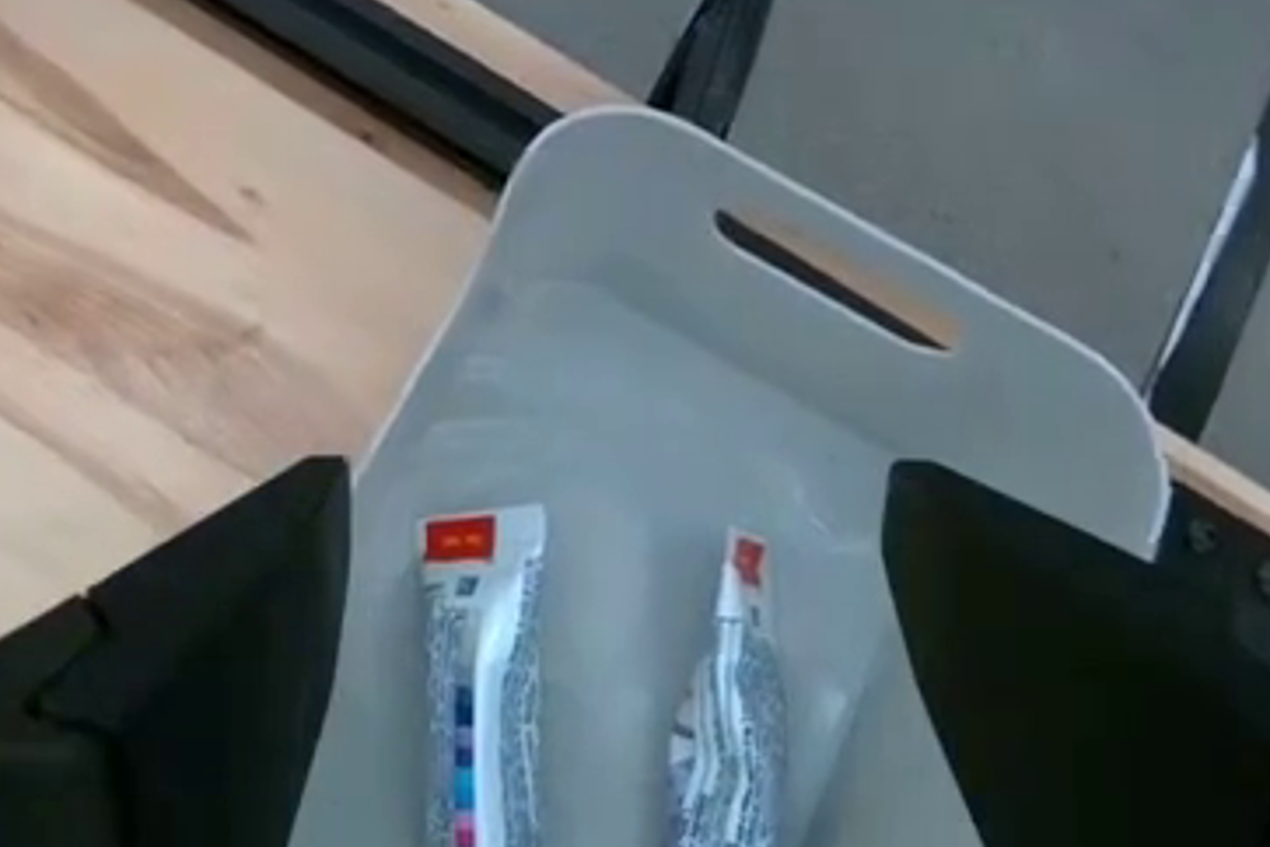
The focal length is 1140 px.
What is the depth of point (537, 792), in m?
0.246
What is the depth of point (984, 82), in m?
1.368
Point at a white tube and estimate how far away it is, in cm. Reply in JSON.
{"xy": [477, 547], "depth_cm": 25.3}
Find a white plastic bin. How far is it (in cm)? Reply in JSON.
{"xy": [655, 390], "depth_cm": 28.7}
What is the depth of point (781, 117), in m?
1.316
